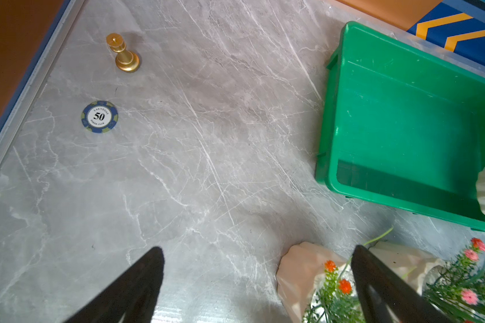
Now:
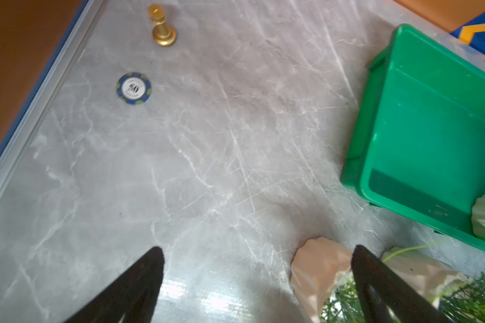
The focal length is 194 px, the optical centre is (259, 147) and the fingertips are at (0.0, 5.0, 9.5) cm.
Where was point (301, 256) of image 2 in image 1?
[284, 264]
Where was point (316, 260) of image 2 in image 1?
[297, 266]
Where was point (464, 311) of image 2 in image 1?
[446, 297]
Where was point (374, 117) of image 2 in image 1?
[334, 112]
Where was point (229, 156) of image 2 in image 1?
[203, 172]
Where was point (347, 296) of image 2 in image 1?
[328, 300]
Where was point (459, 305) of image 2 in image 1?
[440, 292]
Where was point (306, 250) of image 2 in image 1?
[289, 257]
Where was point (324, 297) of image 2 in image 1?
[305, 303]
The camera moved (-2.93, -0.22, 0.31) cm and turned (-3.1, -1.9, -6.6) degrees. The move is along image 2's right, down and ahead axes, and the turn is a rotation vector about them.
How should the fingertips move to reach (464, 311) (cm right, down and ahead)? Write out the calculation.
Match in image 1: (446, 297)
Lens distortion: small
Corrected for the turn = (446, 297) rotated by (3.1, 1.9, 6.6) degrees = (432, 305)
Shift in x = 432 - 464 = -32 px
Pixels from centre = 432 - 259 = 173 px
Depth = (focal length × move right - pixels from centre × move ahead) / shift = (194 × (-2.93) - 173 × 0.31) / (-32) = (-568.42 - 53.63) / (-32) = -622.05 / (-32) = 19.4 cm
Right of the camera ≈ 20.5 cm
Down from the camera ≈ 15.4 cm
From the fingertips = (right, down, depth) - fingertips = (20.5, 15.4, 19.4) - (0.0, 5.0, 9.5) = (20.5, 10.4, 9.9) cm
If I closed now, would that point be between the fingertips? no
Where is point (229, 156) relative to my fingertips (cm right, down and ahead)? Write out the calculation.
Match in image 1: (203, 172)
Lens distortion: small
Corrected for the turn = (203, 172) rotated by (3.1, 1.9, 6.6) degrees = (208, 155)
Shift in x = 208 - 229 = -21 px
Pixels from centre = 208 - 259 = -51 px
Depth = (focal length × move right - pixels from centre × move ahead) / shift = (194 × (-2.93) - (-51) × 0.31) / (-21) = (-568.42 - (-15.81)) / (-21) = -552.61 / (-21) = 26.3 cm
Right of the camera = (x - centre x) × depth / focal length = (229 - 259) × 26.3 / 194 = -4.1 cm
Down from the camera = (y - centre y) × depth / focal length = (156 - 147) × 26.3 / 194 = 1.2 cm
From the fingertips = (right, down, depth) - fingertips = (-4.1, 1.2, 26.3) - (0.0, 5.0, 9.5) = (-4.1, -3.8, 16.8) cm
If I closed now, would that point be between the fingertips? no
